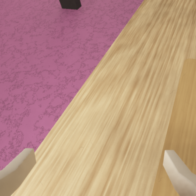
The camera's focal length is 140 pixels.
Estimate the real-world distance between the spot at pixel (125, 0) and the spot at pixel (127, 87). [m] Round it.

2.47 meters.

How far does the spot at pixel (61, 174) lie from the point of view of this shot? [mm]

172 millimeters.

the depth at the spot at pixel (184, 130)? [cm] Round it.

17 centimeters.

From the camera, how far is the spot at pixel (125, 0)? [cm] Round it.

214 centimeters.

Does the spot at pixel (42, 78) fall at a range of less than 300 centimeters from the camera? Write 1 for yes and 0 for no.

1

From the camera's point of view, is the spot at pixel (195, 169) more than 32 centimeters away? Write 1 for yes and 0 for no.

0

